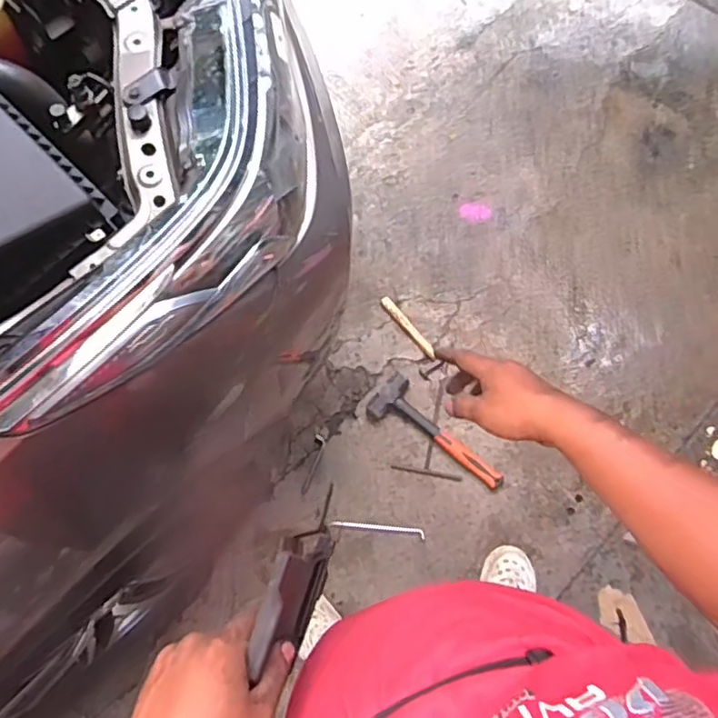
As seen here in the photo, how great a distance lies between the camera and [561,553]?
5.092 feet

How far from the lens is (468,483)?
1.58 meters

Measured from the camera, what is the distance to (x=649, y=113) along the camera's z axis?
182.8cm

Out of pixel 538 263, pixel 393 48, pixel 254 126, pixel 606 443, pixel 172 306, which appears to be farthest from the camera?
pixel 393 48

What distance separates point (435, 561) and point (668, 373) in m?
0.78

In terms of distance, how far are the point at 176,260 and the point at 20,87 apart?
39.7 cm

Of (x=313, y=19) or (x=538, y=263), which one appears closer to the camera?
(x=538, y=263)

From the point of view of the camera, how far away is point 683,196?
177.7 centimetres

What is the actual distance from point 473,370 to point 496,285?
108.4 cm

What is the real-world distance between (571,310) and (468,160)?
1.726ft

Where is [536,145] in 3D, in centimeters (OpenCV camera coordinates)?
(51.4, -61.6, 181.8)

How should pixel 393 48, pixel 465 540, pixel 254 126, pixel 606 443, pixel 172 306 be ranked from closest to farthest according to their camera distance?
1. pixel 606 443
2. pixel 172 306
3. pixel 254 126
4. pixel 465 540
5. pixel 393 48

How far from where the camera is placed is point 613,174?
177.0cm

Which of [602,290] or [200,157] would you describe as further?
[602,290]

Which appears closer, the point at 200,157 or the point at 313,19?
the point at 200,157

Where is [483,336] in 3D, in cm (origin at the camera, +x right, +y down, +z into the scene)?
(33.3, -5.9, 167.6)

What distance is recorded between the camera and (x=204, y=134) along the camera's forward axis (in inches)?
27.36

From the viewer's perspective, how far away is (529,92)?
187.5 cm

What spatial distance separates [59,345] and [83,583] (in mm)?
666

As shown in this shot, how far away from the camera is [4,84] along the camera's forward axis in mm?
806

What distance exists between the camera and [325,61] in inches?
79.58

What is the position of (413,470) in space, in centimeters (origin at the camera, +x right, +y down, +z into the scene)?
(13.7, 28.2, 159.2)

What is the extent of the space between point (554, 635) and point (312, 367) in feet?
3.25
